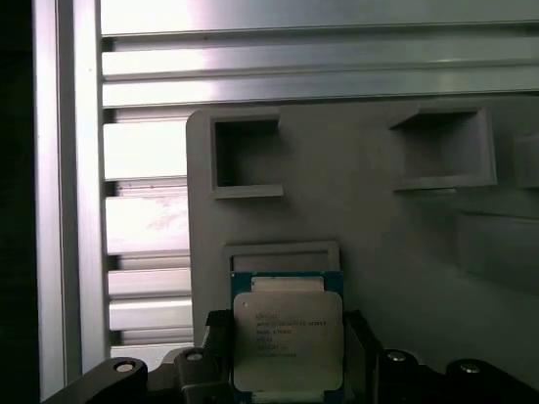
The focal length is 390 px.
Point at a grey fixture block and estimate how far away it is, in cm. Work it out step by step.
Pixel: (442, 144)
Edges: (393, 151), (492, 143)
Apparent span = sqrt((492 - 393)^2 + (151 - 143)^2) = 99 px
Real span ≈ 4.9 cm
Depth = focal length * real span / apparent span = 390 * 4.9 / 99 = 19.3 cm
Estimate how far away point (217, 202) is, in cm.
20.5
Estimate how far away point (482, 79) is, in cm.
21.7
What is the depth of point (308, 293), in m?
0.15
